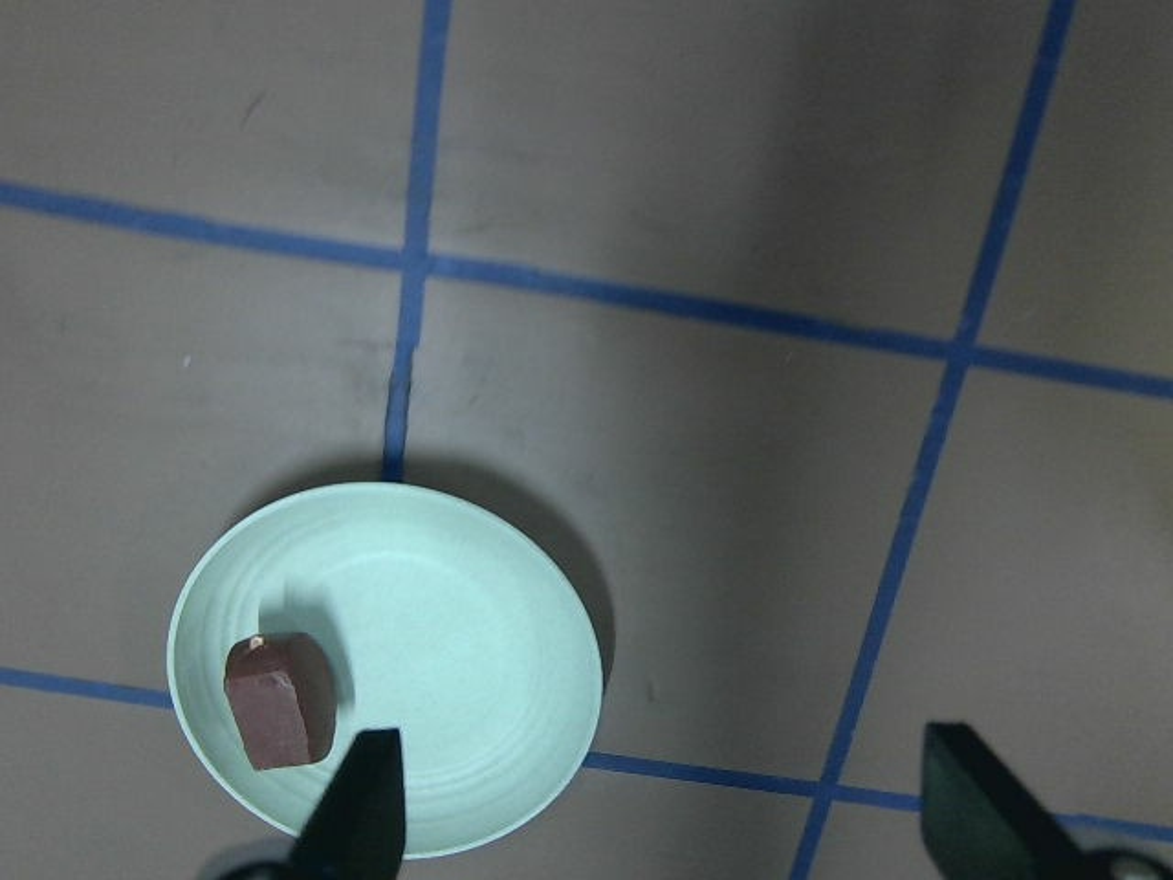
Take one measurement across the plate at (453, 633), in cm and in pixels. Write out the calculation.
Physical span: about 19.6 cm
Opposite edges: (171, 623), (598, 710)
Apparent span = sqrt((598 - 171)^2 + (710 - 623)^2) = 436 px
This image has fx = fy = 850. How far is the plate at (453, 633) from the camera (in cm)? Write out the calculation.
Distance from the camera = focal length * physical span / apparent span = 850 * 19.6 / 436 = 38.2 cm
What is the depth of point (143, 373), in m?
0.37
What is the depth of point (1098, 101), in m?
0.34
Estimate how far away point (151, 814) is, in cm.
44.1
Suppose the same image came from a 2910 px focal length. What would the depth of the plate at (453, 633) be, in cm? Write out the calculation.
Distance from the camera = focal length * physical span / apparent span = 2910 * 19.6 / 436 = 130.8 cm
